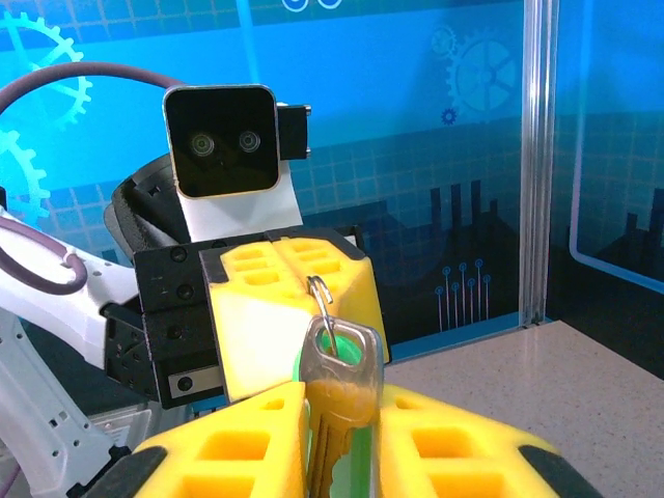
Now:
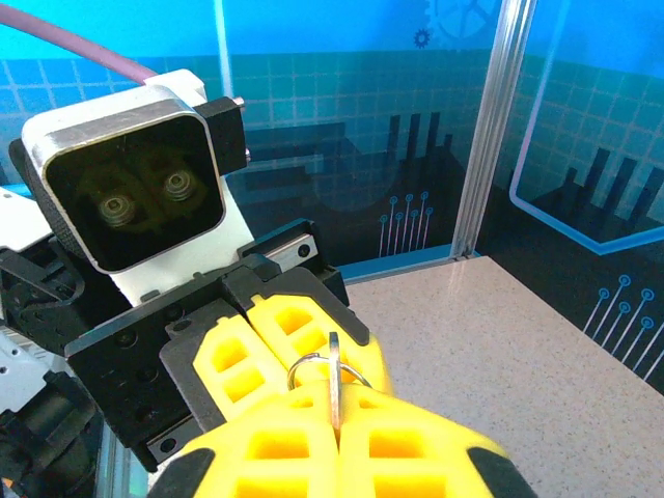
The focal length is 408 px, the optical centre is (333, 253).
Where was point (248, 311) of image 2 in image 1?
moved
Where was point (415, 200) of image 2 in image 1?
[470, 269]
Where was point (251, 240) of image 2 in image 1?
moved
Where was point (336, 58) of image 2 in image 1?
[370, 144]
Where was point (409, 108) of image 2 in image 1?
[447, 180]
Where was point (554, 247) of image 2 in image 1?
[632, 301]
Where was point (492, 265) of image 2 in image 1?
[567, 329]
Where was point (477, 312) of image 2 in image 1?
[555, 381]
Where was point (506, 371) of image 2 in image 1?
[599, 448]
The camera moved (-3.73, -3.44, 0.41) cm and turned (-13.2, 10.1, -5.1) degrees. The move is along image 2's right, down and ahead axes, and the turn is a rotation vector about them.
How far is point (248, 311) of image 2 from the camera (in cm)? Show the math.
Same point in image 1: it moved, so can't triangulate
Depth: about 12.8 cm
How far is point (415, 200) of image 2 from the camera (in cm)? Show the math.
Same point in image 1: (470, 269)
Lens distortion: small
Corrected for the turn = (470, 269) rotated by (13.2, -10.1, 5.1) degrees = (397, 184)
Shift in x = 397 - 415 = -18 px
Pixels from centre = 397 - 333 = 64 px
Depth = (focal length * move right - pixels from centre * move ahead) / shift = (408 * (-3.73) - 64 * 0.41) / (-18) = (-1521.84 - 26.24) / (-18) = -1548.08 / (-18) = 86.0 cm
